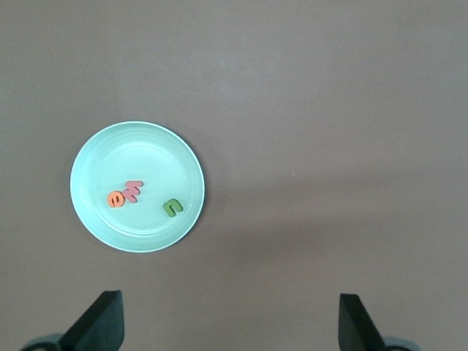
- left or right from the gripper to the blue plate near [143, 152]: left
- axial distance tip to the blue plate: 0.400 m
